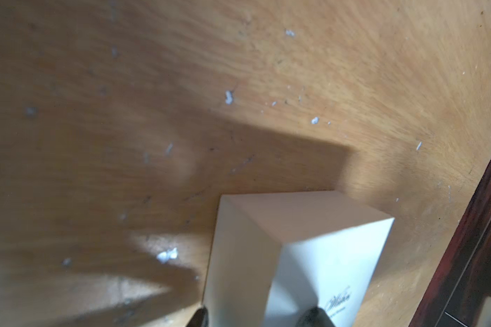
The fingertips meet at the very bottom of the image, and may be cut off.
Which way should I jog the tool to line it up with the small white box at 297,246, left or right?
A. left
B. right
B. right
